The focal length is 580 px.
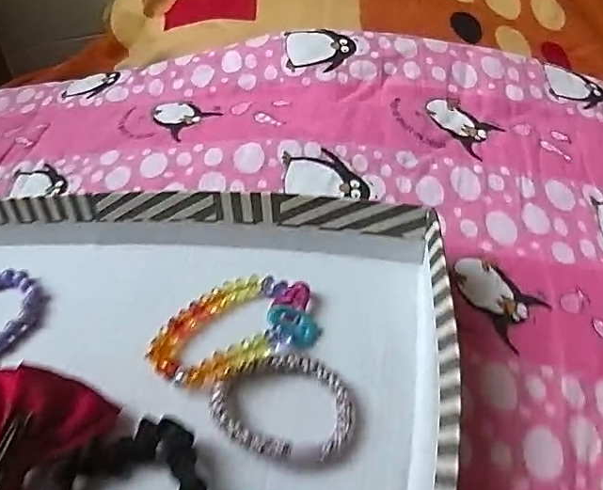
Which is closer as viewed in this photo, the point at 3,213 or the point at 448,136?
the point at 3,213

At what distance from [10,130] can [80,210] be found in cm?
18.7

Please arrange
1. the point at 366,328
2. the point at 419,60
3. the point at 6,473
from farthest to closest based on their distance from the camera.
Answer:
1. the point at 419,60
2. the point at 366,328
3. the point at 6,473

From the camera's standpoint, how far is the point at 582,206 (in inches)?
12.98

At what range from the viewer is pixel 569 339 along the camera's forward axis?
26.6 cm

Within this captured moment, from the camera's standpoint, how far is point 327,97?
1.308 feet

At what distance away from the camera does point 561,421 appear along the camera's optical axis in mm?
230

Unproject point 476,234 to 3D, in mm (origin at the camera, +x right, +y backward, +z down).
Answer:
(98, -319, -10)

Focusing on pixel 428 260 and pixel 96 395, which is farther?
pixel 428 260

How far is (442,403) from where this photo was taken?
0.679 feet

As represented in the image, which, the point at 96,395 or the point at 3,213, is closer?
the point at 96,395

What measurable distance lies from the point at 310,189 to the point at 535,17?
0.936 feet

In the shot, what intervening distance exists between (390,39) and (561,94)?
129 millimetres

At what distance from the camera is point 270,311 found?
267 millimetres

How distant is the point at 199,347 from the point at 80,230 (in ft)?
0.367

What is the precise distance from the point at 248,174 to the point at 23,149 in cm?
18.6

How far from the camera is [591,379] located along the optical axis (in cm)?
24.8

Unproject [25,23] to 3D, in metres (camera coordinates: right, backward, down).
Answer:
(-0.358, -0.726, -0.343)

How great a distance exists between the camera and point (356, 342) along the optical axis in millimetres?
261

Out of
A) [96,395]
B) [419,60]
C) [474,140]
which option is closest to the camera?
[96,395]

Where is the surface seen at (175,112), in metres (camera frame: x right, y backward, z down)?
(-0.086, -0.411, -0.099)

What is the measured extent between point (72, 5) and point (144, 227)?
0.557 metres

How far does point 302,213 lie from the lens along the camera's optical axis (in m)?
0.294
